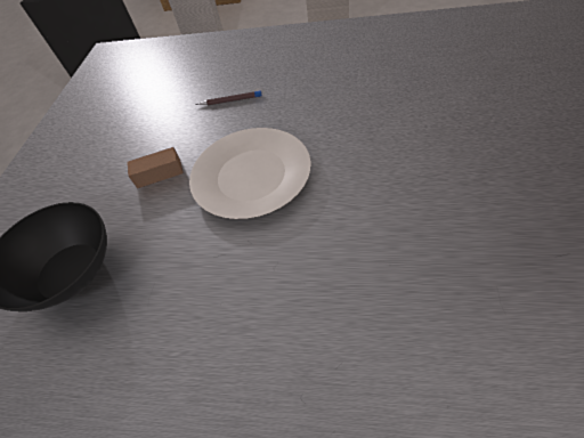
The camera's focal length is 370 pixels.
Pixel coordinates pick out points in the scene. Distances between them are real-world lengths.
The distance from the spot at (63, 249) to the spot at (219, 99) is 13.6 inches.
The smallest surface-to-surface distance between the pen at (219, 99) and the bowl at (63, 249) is 10.8 inches.
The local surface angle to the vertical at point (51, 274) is 90°.
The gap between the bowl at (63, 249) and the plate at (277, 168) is 4.6 inches.
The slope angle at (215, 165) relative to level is 21°.
